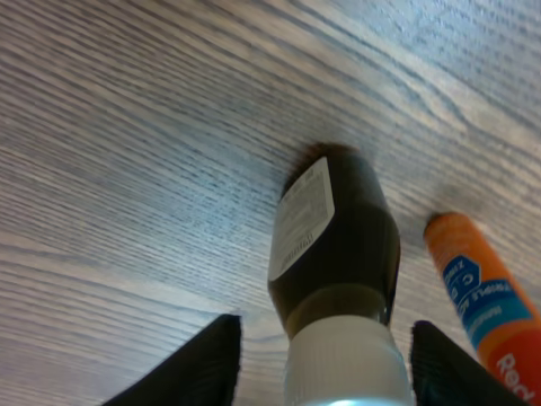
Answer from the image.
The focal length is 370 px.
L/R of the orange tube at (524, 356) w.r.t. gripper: right
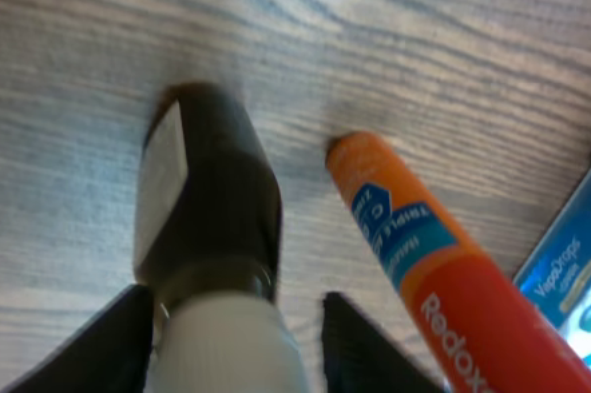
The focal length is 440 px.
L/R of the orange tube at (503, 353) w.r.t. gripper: right
